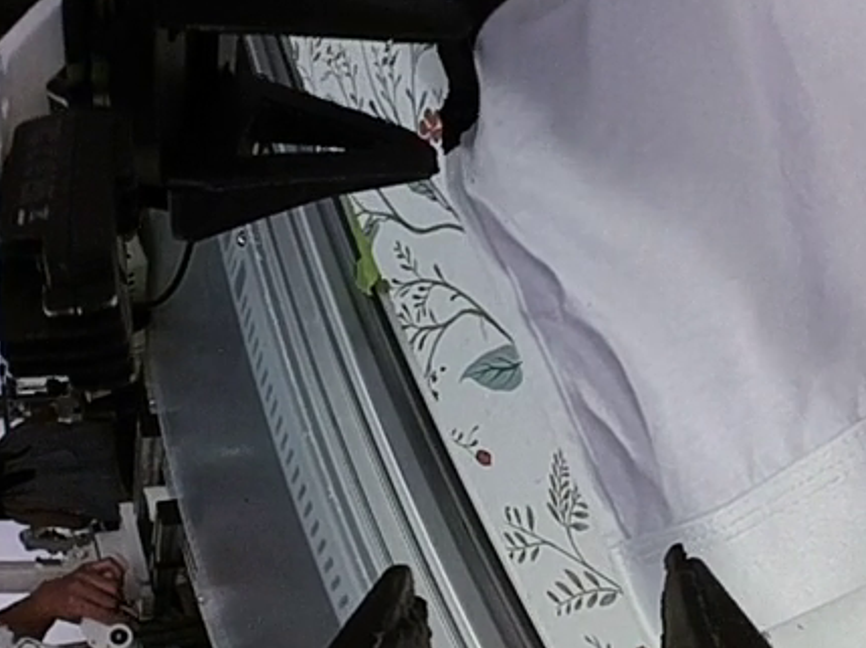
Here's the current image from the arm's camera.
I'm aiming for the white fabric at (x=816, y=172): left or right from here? right
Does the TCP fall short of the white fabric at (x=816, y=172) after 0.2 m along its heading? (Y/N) N
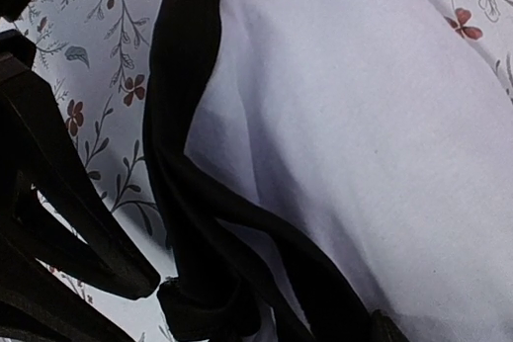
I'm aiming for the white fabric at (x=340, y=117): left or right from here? right
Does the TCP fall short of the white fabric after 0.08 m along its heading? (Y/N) N
